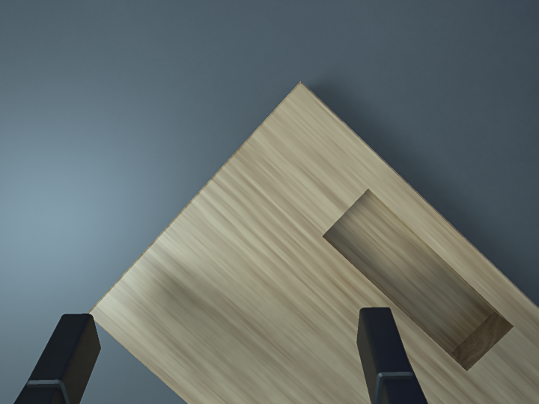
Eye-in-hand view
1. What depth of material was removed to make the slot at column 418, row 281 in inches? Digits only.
0.5
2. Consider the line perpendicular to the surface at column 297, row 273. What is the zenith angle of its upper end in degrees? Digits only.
0
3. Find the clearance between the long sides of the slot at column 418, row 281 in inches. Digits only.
0.7
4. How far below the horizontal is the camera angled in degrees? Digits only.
84
